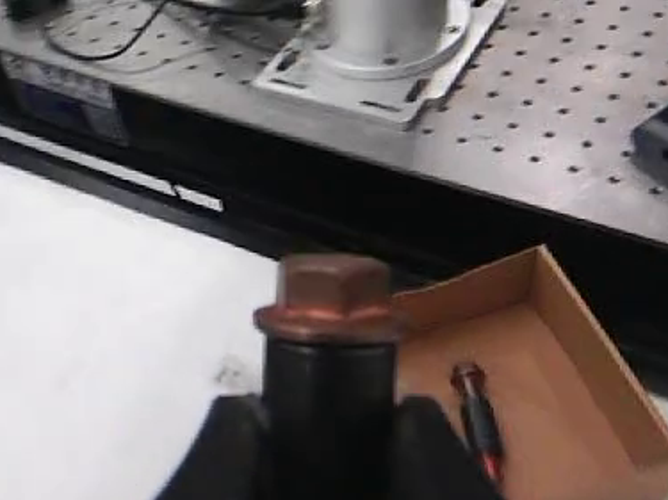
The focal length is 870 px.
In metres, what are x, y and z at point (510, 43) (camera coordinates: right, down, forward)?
(0.127, -0.149, 0.624)

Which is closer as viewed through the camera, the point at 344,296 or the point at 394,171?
the point at 344,296

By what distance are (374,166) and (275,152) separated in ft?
0.270

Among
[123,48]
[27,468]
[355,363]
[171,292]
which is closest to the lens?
[355,363]

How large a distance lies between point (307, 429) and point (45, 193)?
58.2cm

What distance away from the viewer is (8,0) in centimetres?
71.4

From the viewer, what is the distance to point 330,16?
0.590 meters

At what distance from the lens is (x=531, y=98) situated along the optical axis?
582mm

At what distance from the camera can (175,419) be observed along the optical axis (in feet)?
1.660

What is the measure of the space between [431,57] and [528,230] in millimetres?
139

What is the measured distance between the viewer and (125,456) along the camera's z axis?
1.619 feet

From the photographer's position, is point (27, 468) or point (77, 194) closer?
point (27, 468)

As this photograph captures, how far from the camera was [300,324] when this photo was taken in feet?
0.363

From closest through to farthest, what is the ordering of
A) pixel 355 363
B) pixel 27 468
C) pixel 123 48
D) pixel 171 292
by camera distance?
pixel 355 363 → pixel 27 468 → pixel 171 292 → pixel 123 48

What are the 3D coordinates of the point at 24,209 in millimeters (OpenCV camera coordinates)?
(-229, -30, 637)

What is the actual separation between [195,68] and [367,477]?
1.860 feet

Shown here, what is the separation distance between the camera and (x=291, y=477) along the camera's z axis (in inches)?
4.30

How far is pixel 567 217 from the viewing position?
51.3 centimetres

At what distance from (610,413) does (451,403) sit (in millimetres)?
84

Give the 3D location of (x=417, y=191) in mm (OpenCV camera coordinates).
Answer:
(55, -39, 568)

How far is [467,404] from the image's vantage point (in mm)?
480

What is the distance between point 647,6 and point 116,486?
1.610 ft
